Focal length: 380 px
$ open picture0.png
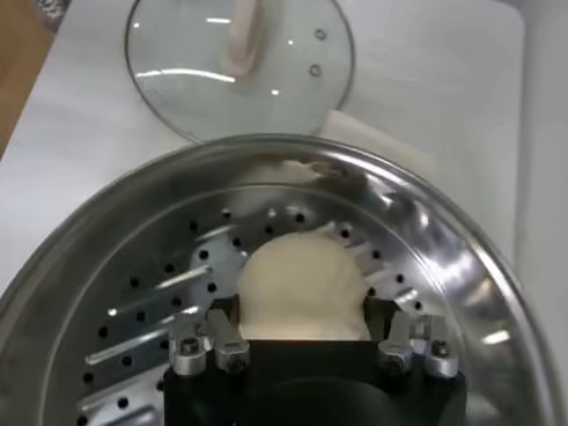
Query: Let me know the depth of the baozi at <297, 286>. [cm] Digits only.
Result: 22.8
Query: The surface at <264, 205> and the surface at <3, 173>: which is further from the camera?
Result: surface at <3, 173>
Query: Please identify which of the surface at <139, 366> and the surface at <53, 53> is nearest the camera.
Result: surface at <139, 366>
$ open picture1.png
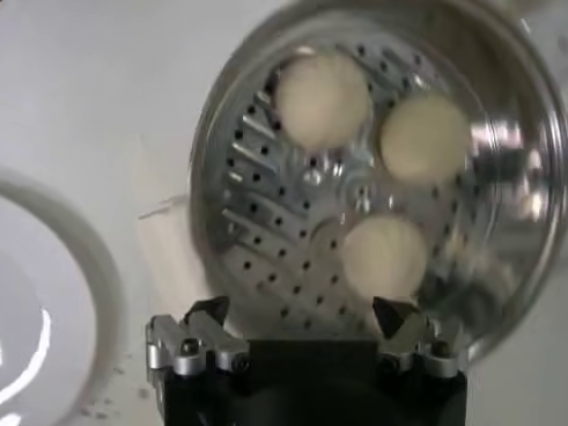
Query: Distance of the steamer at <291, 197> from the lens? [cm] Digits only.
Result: 32.2
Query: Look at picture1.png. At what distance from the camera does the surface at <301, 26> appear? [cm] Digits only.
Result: 29.6
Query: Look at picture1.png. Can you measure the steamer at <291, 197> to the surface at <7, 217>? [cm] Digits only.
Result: 31.2
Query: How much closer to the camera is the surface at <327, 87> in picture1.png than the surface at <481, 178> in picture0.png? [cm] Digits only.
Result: 20.3
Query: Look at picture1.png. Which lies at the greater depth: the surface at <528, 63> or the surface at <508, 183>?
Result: surface at <508, 183>
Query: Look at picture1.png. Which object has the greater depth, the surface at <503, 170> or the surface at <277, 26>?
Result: surface at <503, 170>
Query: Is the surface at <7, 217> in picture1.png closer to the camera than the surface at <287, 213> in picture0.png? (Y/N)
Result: N
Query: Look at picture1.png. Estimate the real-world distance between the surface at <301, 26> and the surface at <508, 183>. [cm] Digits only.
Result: 22.6
